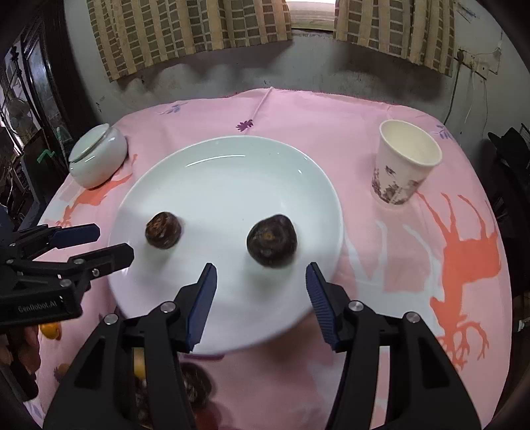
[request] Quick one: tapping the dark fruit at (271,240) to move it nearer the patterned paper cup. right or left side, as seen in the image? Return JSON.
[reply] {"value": "left"}
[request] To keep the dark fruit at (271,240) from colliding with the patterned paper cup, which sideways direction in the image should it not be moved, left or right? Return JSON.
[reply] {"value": "right"}
